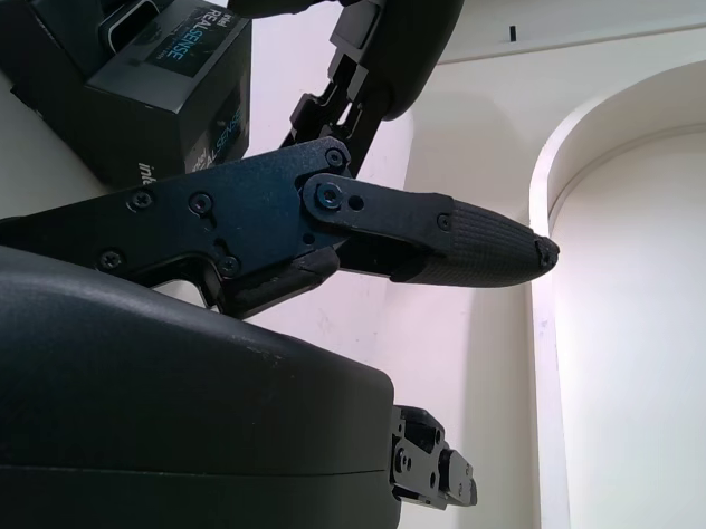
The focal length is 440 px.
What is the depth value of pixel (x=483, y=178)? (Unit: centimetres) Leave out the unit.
99.7
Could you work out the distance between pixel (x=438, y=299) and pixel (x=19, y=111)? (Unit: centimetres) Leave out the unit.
76.7
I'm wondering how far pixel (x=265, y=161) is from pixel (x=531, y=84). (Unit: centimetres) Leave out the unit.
118.5
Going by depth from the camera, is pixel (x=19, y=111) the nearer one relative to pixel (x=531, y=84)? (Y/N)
Y
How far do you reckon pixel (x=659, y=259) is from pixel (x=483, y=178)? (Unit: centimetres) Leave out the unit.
40.4
